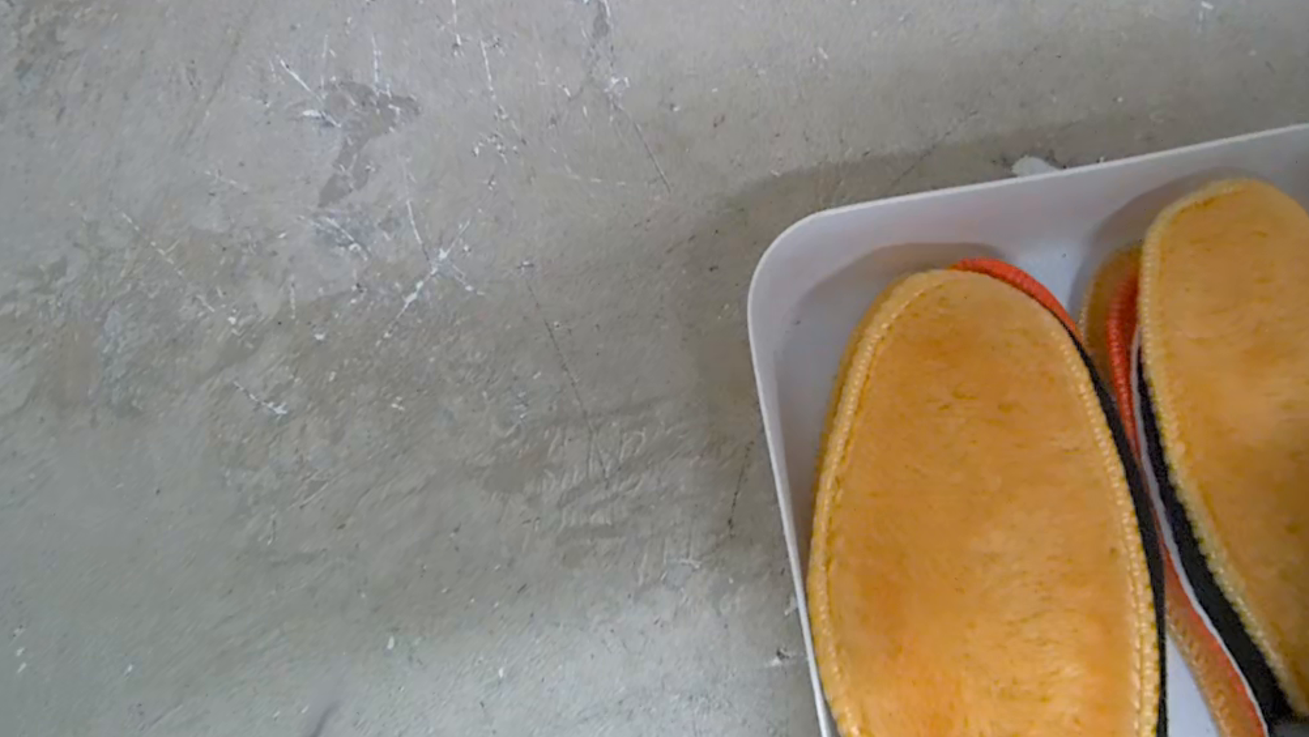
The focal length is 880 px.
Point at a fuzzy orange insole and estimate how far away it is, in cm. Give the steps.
Location: (979, 566)
Opposite edges: (834, 715), (1158, 685)
Apparent size = sqrt((1158 - 834)**2 + (715 - 685)**2) = 325 px
Real size ~ 7.5 cm
Depth = focal length * real size / apparent size = 880 * 7.5 / 325 = 20.3 cm
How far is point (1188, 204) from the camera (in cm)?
23.7
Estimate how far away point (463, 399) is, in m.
0.260
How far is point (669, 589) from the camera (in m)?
0.245
